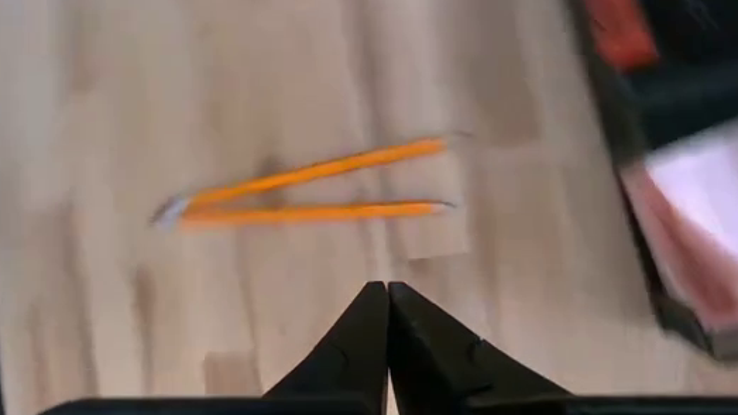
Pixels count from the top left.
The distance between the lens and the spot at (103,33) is 305 millimetres.
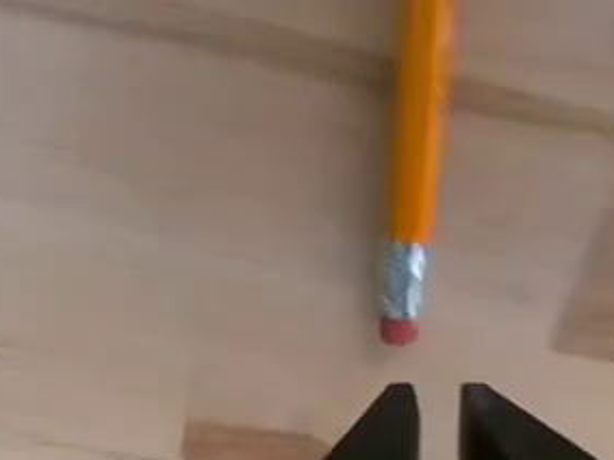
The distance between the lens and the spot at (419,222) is 114 millimetres.
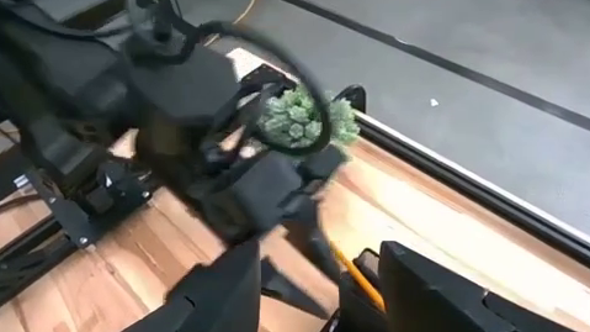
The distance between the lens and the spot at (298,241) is 322 millimetres.
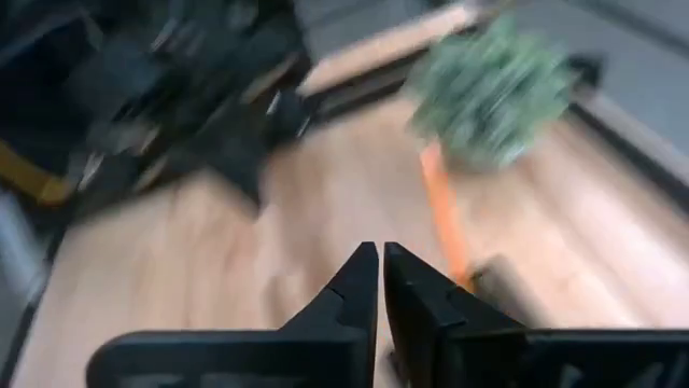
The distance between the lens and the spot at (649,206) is 328 millimetres.
